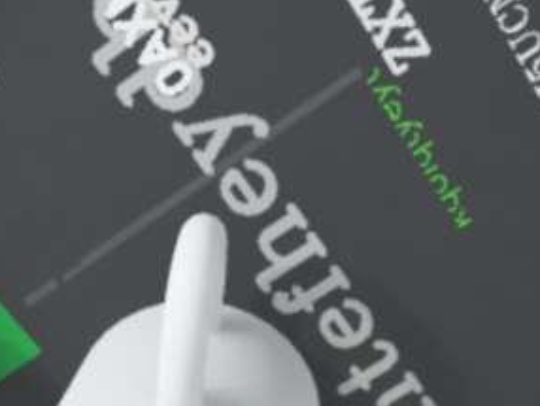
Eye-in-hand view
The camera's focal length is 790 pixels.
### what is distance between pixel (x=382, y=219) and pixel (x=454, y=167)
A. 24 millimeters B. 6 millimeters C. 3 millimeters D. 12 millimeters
A

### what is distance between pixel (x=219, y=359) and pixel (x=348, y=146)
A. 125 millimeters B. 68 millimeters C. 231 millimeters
B

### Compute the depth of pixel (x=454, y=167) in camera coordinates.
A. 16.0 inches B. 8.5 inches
B

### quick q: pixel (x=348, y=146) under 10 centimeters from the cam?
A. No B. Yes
A

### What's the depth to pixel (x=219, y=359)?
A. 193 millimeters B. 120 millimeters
A

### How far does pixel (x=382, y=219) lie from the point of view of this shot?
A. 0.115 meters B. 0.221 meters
B

